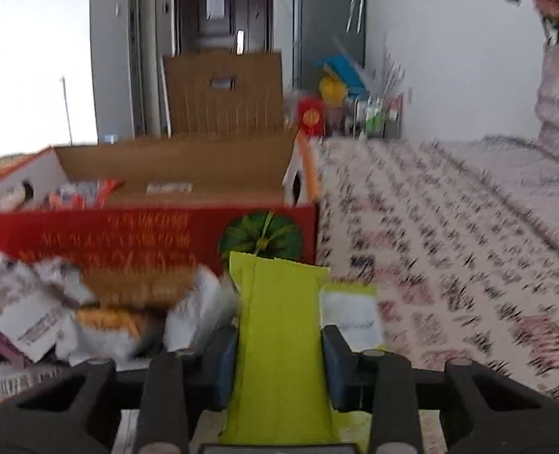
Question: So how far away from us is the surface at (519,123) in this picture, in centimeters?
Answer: 92.9 centimeters or so.

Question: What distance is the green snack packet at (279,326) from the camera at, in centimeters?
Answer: Approximately 12.9 centimeters.

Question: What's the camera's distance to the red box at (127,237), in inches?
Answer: Somewhere near 10.7 inches.

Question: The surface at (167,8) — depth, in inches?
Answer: Around 158.2 inches.

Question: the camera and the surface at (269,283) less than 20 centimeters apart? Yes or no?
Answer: yes

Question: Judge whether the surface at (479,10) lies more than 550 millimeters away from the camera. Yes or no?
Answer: yes

